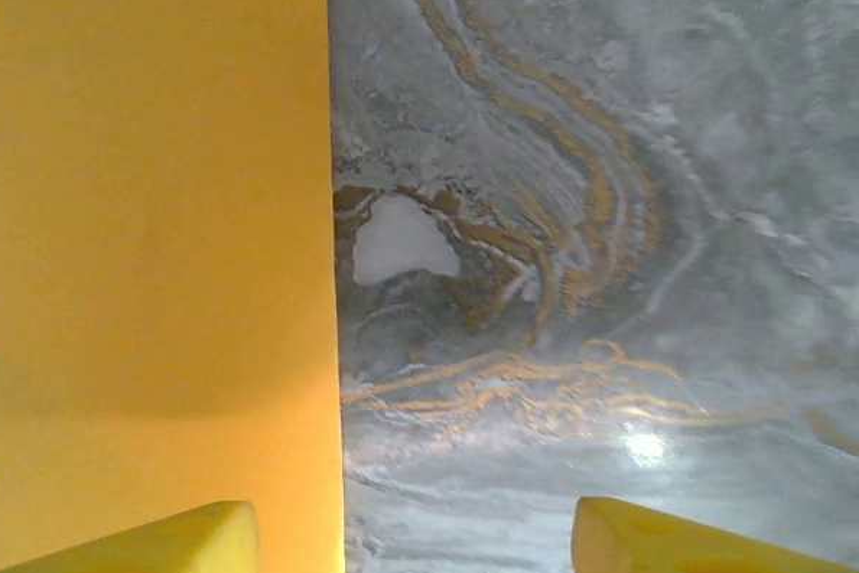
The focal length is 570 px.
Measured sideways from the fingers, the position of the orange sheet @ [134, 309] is 2 inches left.
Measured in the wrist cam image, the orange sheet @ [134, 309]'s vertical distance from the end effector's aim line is 1 inch up.
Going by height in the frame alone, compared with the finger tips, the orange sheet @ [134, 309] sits higher.
